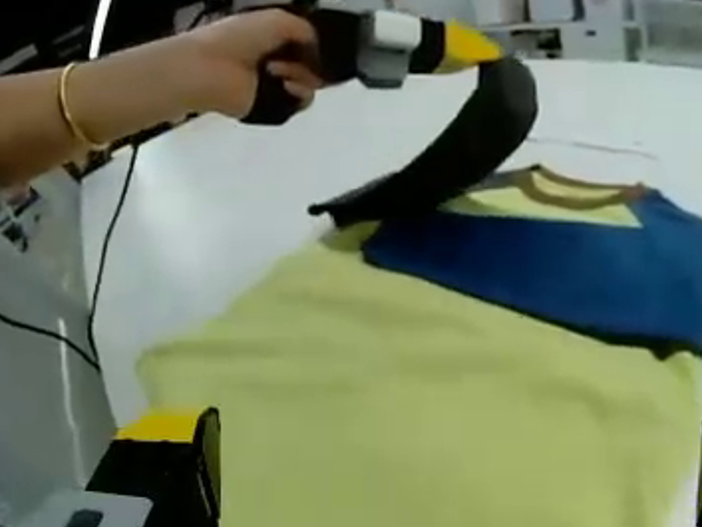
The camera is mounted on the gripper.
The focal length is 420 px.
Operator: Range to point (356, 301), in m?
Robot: The camera is 0.331 m from point (356, 301).
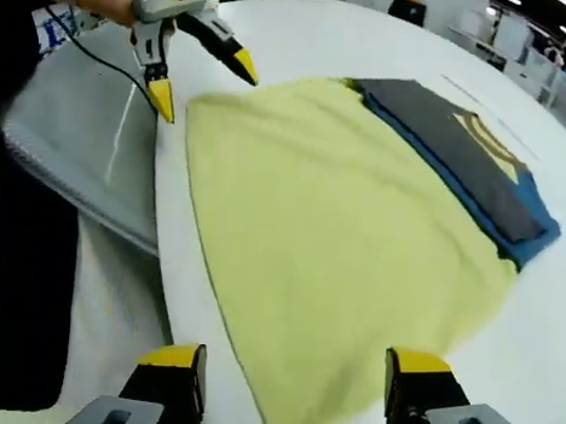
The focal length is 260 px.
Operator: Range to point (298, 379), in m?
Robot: The camera is 0.127 m from point (298, 379).
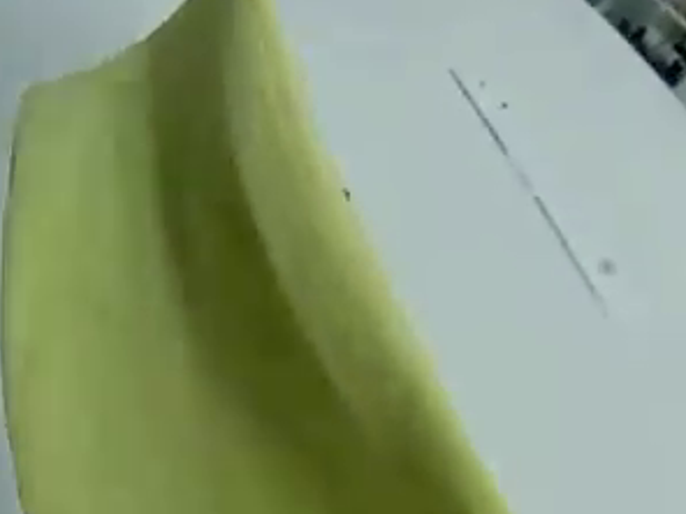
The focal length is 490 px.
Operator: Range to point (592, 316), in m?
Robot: The camera is 0.322 m from point (592, 316).
